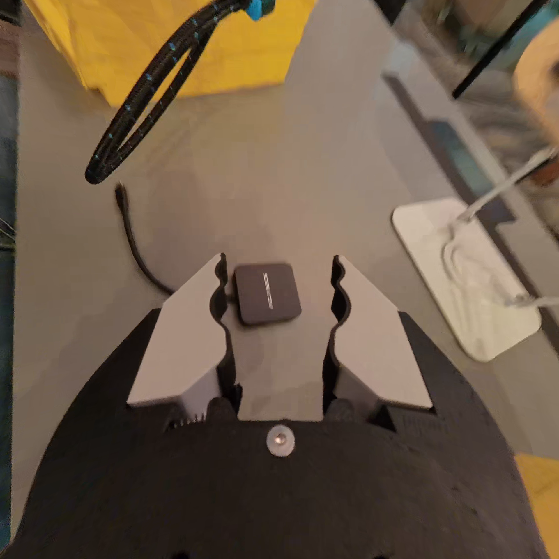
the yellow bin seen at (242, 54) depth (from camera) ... 31 centimeters
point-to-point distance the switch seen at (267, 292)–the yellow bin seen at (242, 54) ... 32 centimeters
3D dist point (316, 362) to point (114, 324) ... 18 centimeters
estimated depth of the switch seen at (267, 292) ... 23 centimeters
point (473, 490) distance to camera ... 5 centimeters
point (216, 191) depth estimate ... 27 centimeters
